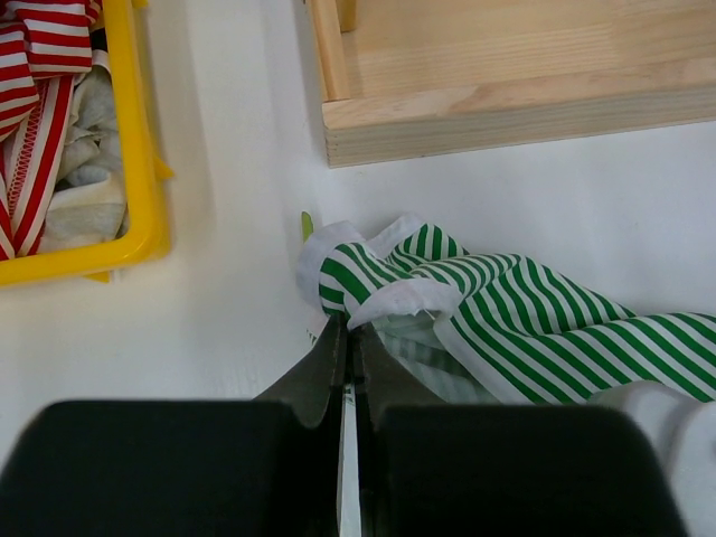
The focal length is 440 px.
Give me the direct distance from the point at column 20, row 357 to the point at column 669, row 378. Give it in millimetres. Reply in plain English. -> Estimated: 373 mm.
Which lies at a shorter distance from the camera: the point at column 660, row 167 or the point at column 101, row 175? Reply in plain English. -> It's the point at column 101, row 175.
What's the range from the camera to the point at column 292, row 204 in millimetres? Reply in plain English. -> Roughly 279 mm.
What's the z-distance of the point at column 669, row 378 from the camera in millimetres? Reply in plain English. -> Roughly 237 mm from the viewpoint.
Need depth of the point at column 20, row 357 from the camera. Give it in millimetres. Reply in plain English. -> Depth: 257 mm.
How far does the camera sit from the point at column 448, row 141 in millimetres? Reply in plain English. -> Somewhere near 270 mm.
